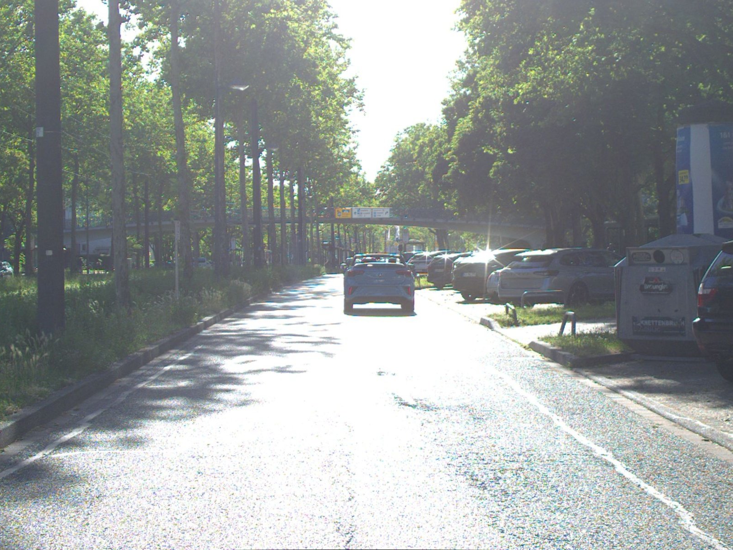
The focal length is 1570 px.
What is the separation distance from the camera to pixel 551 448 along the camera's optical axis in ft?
41.2

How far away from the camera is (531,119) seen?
5987cm

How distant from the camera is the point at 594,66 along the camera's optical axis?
48.0m

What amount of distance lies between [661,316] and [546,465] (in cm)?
937

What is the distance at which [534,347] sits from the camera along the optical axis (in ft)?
83.6

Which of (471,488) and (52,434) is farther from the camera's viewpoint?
(52,434)

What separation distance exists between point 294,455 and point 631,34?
35.1 meters

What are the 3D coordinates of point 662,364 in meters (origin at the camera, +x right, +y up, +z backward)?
(3.92, -1.17, -20.84)

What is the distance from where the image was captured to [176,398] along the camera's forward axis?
16253 mm

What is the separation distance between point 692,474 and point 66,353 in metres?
8.87

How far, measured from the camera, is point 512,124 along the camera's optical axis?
67732 millimetres

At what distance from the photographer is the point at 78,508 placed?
30.9ft

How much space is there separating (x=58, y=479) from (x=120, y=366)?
7.15 metres

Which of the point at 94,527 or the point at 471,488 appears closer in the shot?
the point at 94,527

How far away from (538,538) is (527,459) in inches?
129

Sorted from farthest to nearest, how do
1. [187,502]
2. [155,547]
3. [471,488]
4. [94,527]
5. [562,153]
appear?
1. [562,153]
2. [471,488]
3. [187,502]
4. [94,527]
5. [155,547]

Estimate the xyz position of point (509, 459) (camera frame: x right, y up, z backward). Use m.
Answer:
(1.07, -1.37, -11.79)

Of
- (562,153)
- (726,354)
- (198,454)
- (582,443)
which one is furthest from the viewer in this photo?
(562,153)

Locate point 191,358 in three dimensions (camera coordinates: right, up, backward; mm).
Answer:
(-2493, -1177, -22384)

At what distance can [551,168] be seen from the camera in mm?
58202

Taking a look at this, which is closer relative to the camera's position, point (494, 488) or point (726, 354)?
point (494, 488)

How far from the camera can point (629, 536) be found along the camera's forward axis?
28.3 ft

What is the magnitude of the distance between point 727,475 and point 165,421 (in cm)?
537
